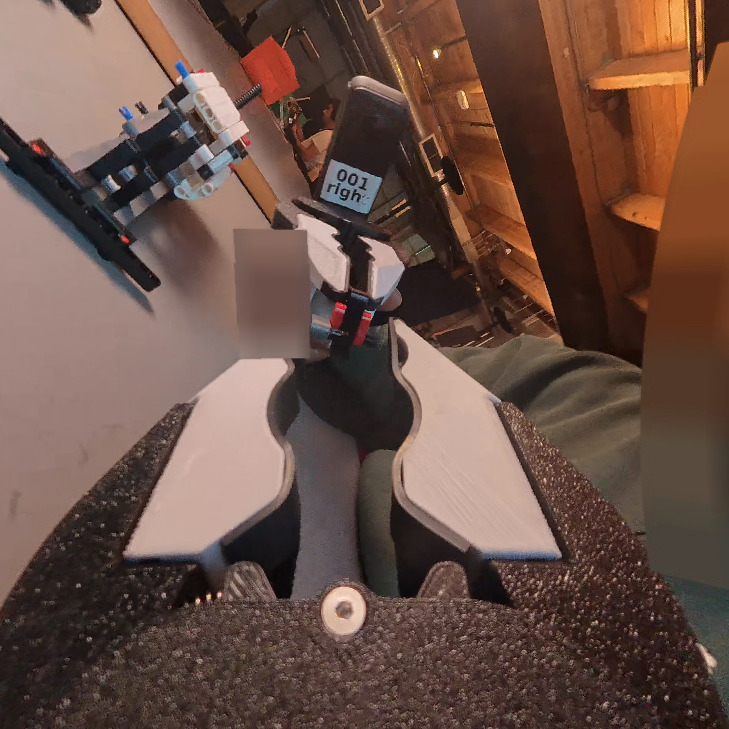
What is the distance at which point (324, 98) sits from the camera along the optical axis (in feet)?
15.973

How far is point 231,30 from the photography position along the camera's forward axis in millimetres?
2994

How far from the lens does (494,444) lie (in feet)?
0.278

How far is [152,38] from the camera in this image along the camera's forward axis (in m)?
0.492

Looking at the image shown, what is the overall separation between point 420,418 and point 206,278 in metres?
0.266

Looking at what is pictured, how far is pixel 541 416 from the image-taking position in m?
0.385

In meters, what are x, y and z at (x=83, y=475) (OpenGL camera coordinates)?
(-0.097, -0.039, -0.132)

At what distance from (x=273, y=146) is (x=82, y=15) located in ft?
2.325

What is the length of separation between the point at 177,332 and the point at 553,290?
507.8cm

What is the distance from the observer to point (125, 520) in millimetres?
66

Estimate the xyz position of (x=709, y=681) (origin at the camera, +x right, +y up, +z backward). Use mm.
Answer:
(44, -41, -51)

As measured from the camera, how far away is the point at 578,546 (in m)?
0.065

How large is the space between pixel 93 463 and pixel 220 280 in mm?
220

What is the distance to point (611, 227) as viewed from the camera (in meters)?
4.259

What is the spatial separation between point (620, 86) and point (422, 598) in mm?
4312

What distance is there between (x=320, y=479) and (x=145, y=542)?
253 millimetres

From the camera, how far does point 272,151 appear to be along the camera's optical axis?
0.950m

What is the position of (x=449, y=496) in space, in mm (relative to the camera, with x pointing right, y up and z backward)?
(16, -25, -73)
